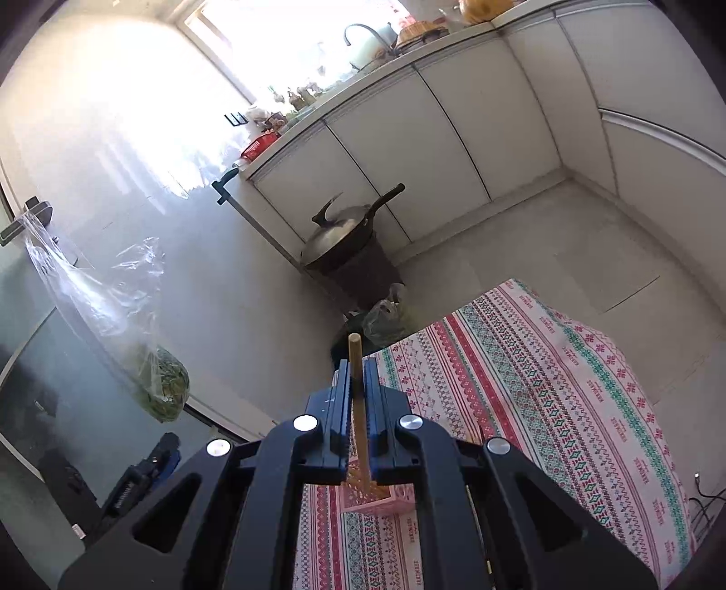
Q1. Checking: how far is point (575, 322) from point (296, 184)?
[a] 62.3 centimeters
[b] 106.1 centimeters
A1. [b]

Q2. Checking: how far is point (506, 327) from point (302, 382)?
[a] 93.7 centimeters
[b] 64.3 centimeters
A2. [b]

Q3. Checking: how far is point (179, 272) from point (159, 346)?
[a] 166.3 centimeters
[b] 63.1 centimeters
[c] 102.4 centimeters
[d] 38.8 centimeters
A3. [d]

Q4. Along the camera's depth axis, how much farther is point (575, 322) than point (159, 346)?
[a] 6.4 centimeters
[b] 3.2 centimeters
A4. [a]

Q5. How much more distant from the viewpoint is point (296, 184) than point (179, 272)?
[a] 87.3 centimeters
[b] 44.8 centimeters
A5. [b]

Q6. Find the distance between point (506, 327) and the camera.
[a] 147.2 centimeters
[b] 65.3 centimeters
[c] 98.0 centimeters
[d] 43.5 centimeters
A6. [d]

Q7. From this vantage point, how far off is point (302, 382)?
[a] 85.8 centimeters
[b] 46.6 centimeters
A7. [a]

